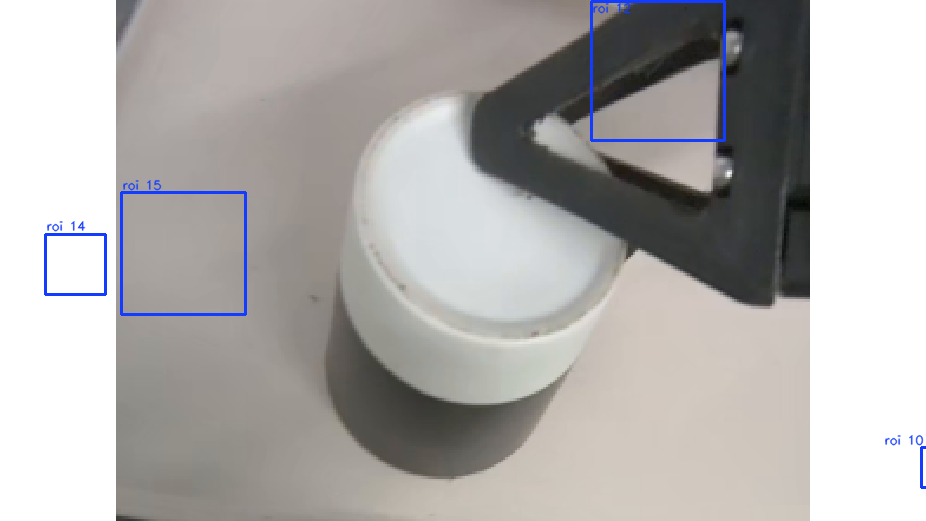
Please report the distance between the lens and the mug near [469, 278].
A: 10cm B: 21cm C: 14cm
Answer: C
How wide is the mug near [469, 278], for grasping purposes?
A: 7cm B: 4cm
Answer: A
